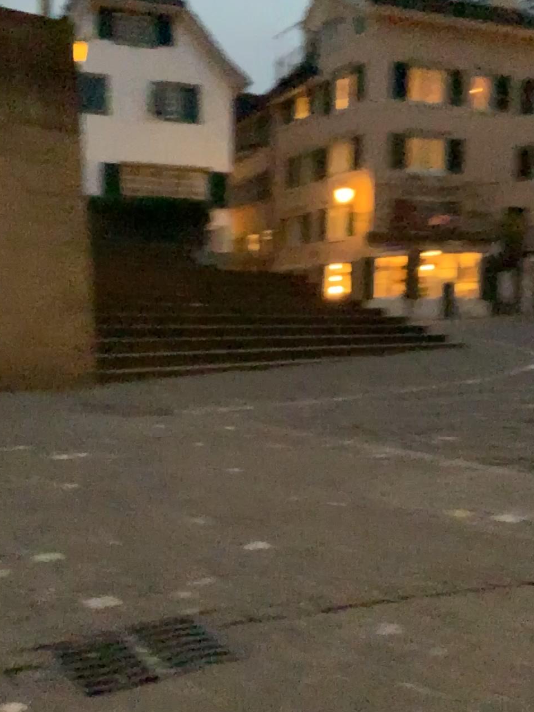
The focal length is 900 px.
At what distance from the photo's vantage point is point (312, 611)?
9.18 feet

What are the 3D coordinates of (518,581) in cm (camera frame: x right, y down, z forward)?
(86, 77, 304)

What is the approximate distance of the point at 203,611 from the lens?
2.82m

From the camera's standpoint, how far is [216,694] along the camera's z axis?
218 centimetres

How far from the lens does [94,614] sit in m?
2.79

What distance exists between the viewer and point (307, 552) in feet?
11.3

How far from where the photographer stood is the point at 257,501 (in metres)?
4.18

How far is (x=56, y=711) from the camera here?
2.08m

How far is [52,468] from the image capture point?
15.4ft

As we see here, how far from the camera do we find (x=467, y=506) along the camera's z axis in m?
4.14

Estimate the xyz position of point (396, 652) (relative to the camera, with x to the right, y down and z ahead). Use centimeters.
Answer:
(35, 81, 241)
